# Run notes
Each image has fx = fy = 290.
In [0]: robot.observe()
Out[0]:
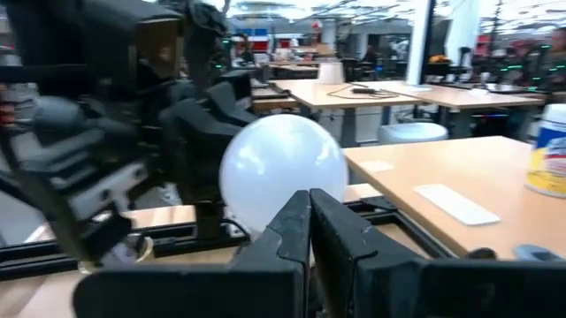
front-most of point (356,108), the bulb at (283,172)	The bulb at (283,172).
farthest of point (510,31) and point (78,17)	Point (510,31).
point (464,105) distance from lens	2.1 metres.
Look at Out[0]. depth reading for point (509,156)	0.9 metres.
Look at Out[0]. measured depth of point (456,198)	0.7 metres.
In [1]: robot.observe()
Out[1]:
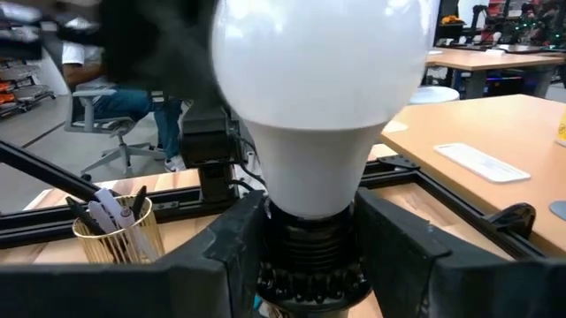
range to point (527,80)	2.4 metres.
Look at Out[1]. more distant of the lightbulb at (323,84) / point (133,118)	Point (133,118).
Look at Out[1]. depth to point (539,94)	2.4 metres.
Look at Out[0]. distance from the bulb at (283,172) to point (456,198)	0.7 metres.
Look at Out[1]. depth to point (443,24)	3.2 metres.
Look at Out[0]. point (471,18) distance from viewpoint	3.5 metres.
